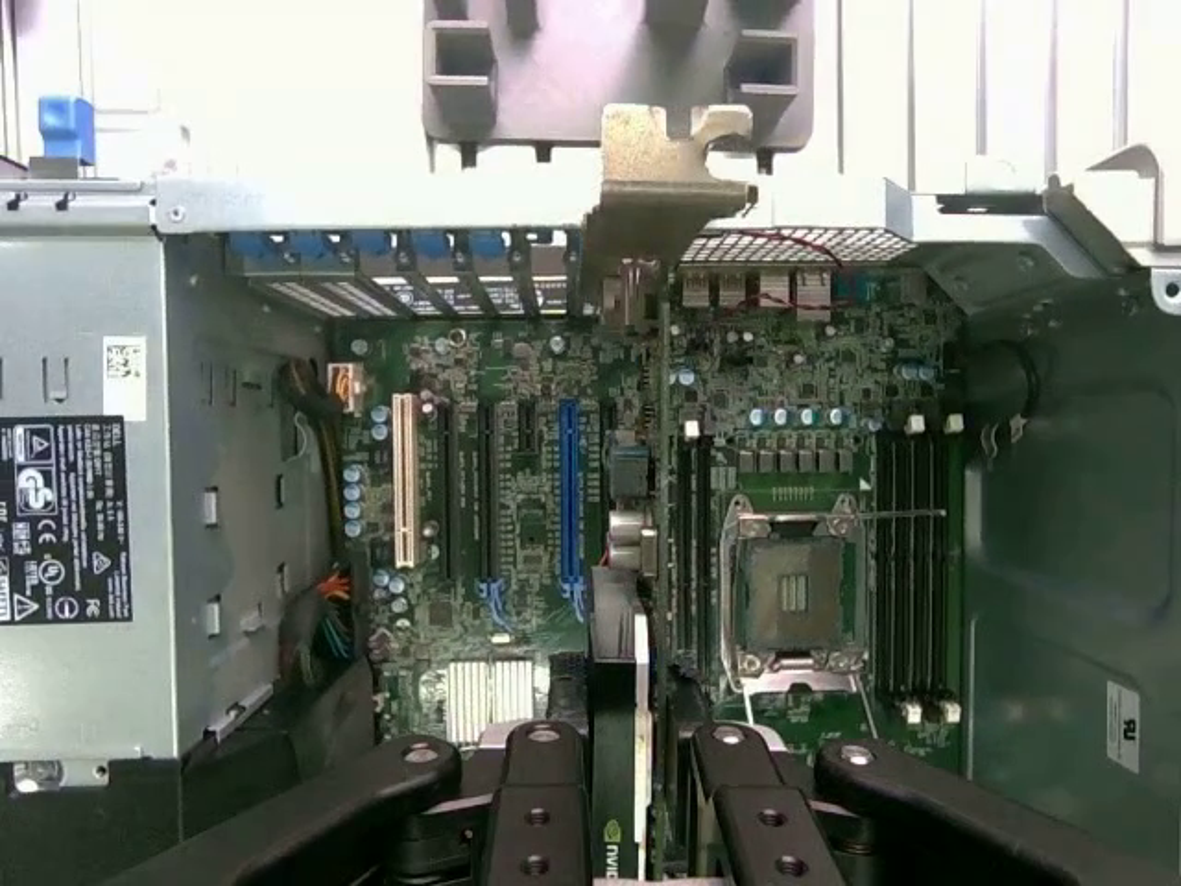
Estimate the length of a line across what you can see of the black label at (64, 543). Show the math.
True size ≈ 6.3 cm
Edge pixels: (61, 418), (66, 623)
Size in pixels = √((66 − 61)² + (623 − 418)²) = 205 px
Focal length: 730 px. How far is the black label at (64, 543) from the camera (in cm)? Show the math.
Distance = focal length × true size ÷ size in pixels = 730 × 6.3 ÷ 205 = 22.4 cm
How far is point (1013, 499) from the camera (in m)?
0.339
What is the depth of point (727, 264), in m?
0.335
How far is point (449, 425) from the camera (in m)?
0.364
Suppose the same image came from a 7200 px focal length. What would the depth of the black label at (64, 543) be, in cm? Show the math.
Distance = focal length × true size ÷ size in pixels = 7200 × 6.3 ÷ 205 = 221.3 cm
